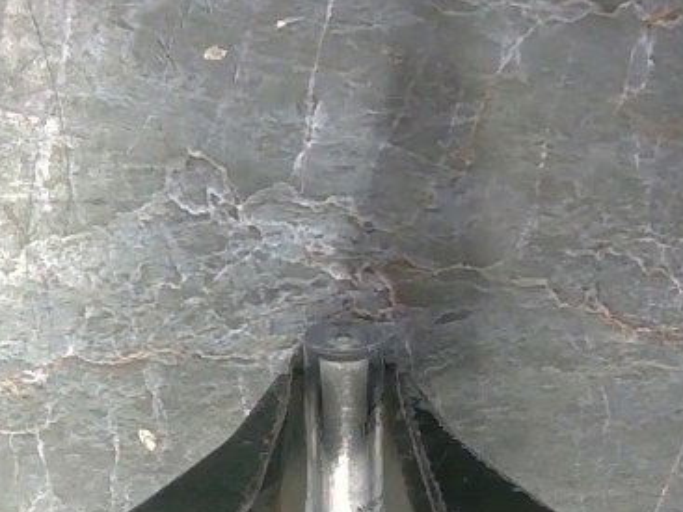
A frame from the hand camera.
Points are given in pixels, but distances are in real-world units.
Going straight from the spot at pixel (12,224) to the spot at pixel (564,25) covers 99 mm.
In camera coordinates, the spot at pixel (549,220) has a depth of 141 mm.
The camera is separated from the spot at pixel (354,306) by 146 mm.
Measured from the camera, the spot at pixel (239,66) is 132 mm away.
